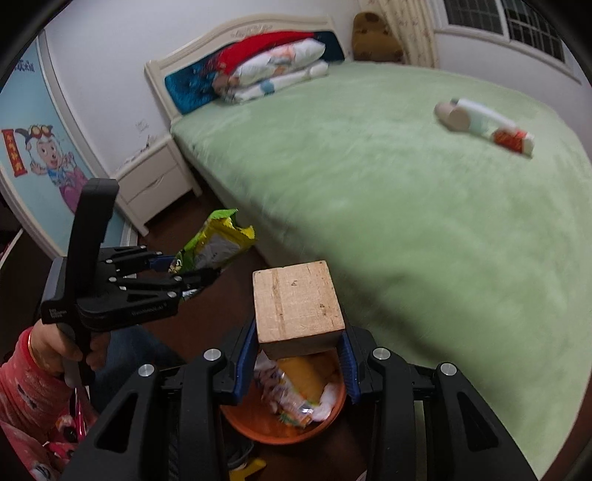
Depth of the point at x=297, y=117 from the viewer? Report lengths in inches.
18.8

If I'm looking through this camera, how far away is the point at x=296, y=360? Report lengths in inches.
19.0

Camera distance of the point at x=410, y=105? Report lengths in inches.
16.0

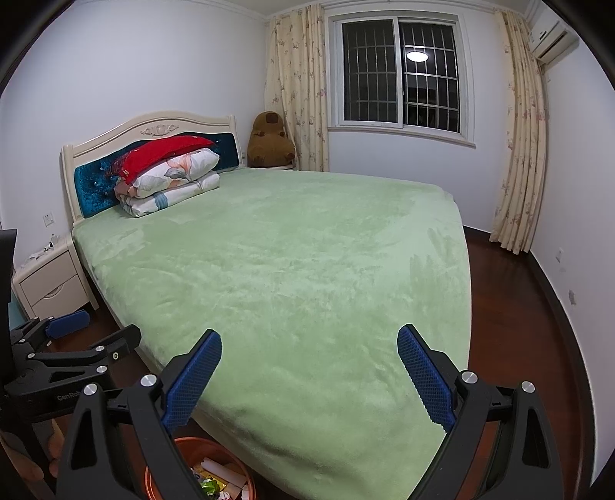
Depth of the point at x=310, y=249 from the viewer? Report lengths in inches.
23.1

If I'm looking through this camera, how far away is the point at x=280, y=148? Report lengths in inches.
91.1

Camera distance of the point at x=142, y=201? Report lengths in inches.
42.1

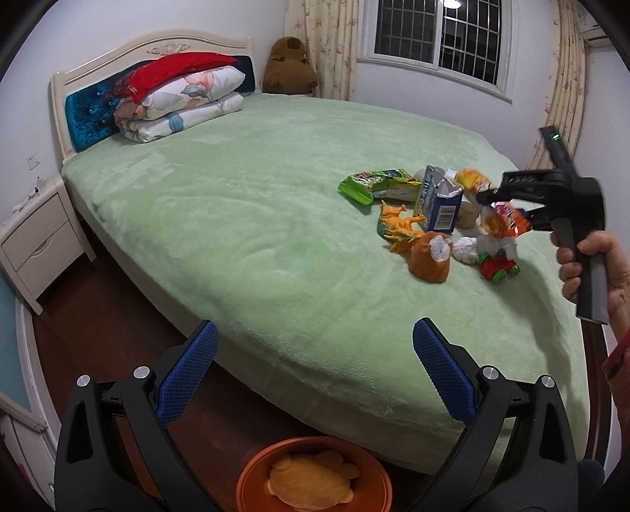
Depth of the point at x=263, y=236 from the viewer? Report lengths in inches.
11.6

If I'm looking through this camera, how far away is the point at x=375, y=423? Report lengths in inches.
7.8

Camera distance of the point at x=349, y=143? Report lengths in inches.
25.1

